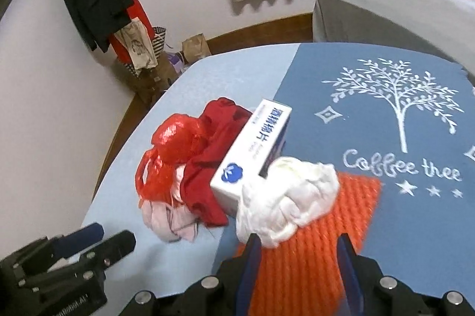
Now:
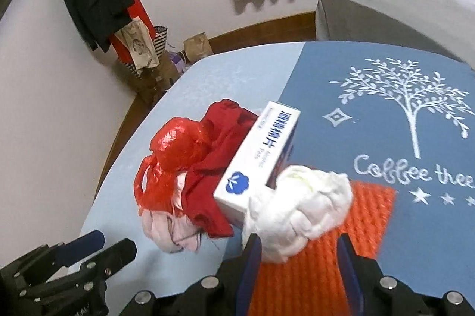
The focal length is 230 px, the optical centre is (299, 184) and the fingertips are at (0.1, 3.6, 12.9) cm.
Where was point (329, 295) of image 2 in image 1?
[317, 279]
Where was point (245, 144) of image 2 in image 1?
[240, 138]
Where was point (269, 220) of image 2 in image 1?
[260, 205]
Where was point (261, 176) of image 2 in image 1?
[254, 166]
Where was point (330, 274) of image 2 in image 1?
[318, 259]
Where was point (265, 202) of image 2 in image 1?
[257, 189]
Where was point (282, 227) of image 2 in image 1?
[272, 212]
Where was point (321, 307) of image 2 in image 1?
[310, 290]
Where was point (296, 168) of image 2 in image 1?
[286, 159]
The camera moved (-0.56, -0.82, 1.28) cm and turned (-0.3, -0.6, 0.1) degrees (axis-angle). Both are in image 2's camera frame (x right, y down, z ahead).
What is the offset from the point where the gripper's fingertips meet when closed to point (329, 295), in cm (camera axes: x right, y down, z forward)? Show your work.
Match in image 1: (317, 279)
Lens distortion: too large to triangulate
Estimated depth ≈ 14.1 cm
Right of the camera ≈ 2.0 cm
Down from the camera ≈ 7.5 cm
From the fingertips = (right, down, depth) - fingertips = (2.0, 7.5, 14.1) - (0.1, 3.6, 12.9) = (1.9, 3.9, 1.2) cm
Between the fingers? no
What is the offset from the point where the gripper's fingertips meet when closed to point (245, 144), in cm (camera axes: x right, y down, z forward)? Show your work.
Match in image 1: (240, 138)
Lens distortion: small
With the camera's turn undone = (240, 138) rotated by (0.3, 0.6, -0.1) degrees = (242, 137)
Parallax in y = 137 - 144 = -7 px, too small to triangulate
Estimated depth ≈ 17.4 cm
Right of the camera ≈ -4.2 cm
Down from the camera ≈ -3.2 cm
From the fingertips = (right, down, depth) - fingertips = (-4.2, -3.2, 17.4) - (0.1, 3.6, 12.9) = (-4.3, -6.8, 4.5) cm
Between the fingers? no
